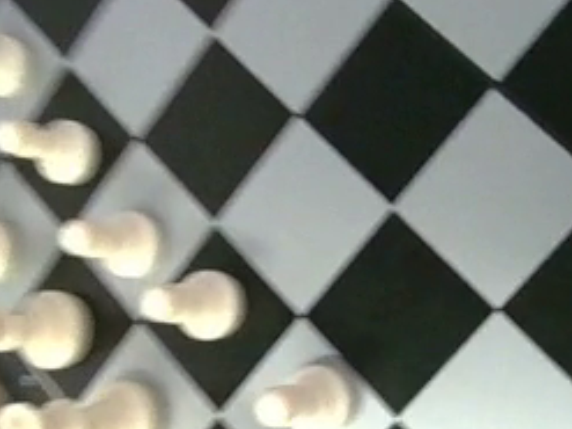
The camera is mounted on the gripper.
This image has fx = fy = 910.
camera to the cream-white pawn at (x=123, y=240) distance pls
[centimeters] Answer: 21.1 centimeters.
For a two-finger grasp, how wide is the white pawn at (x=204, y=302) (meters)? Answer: 0.014 meters.
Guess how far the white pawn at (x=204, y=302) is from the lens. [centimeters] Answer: 20.1 centimeters.
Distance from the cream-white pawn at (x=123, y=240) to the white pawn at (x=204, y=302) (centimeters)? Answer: 2.7 centimeters.
